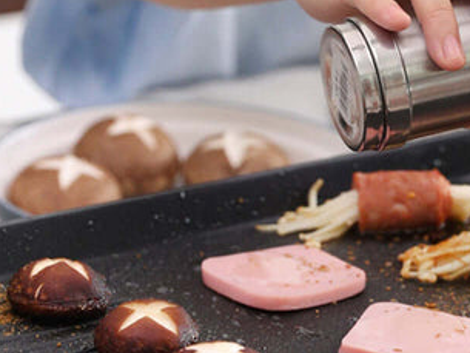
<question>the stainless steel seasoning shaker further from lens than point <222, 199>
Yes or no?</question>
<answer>no</answer>
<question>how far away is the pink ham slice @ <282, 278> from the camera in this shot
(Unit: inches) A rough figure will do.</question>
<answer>29 inches</answer>
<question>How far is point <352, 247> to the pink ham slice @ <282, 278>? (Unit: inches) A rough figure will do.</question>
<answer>2 inches</answer>
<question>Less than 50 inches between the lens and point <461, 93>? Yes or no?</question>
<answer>yes</answer>
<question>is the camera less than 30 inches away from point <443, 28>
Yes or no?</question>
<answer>yes</answer>
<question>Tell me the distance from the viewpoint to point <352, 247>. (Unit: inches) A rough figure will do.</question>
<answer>30 inches</answer>
